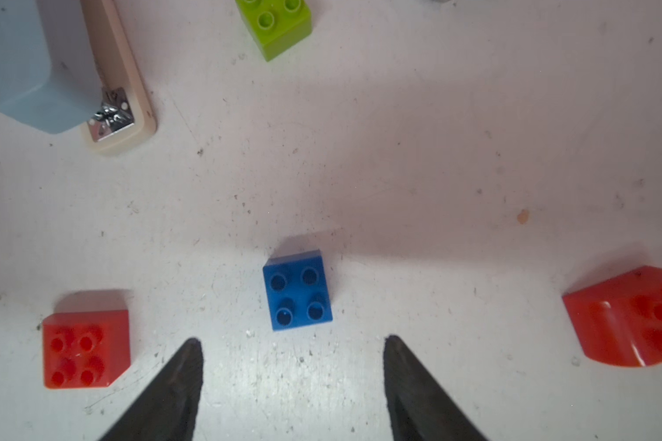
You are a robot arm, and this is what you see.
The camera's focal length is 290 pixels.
[request] In the direction the gripper is pointing, how far off is the blue four-stud brick, in m?
[reply] 0.052 m.
[request] Can you confirm the jaws are lined up with the blue four-stud brick to within 0.011 m? (yes/no)
[reply] No.
